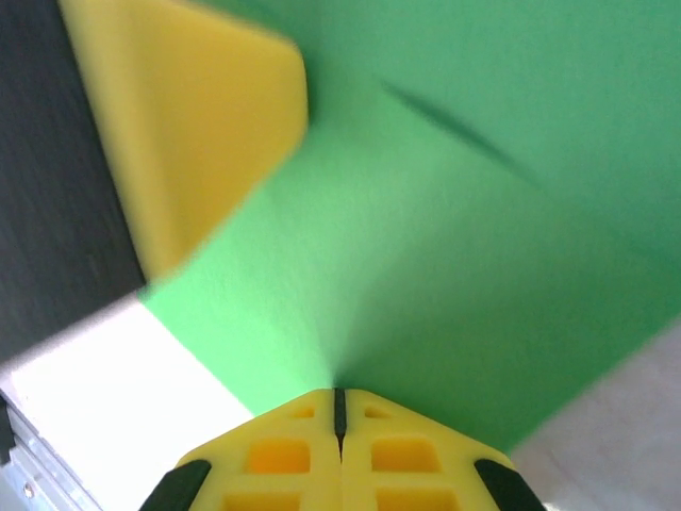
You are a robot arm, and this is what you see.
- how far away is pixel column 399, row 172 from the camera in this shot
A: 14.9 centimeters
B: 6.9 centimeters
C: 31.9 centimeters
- B
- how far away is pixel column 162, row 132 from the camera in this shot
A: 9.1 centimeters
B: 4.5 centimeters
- B
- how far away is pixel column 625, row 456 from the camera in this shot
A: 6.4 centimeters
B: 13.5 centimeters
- A
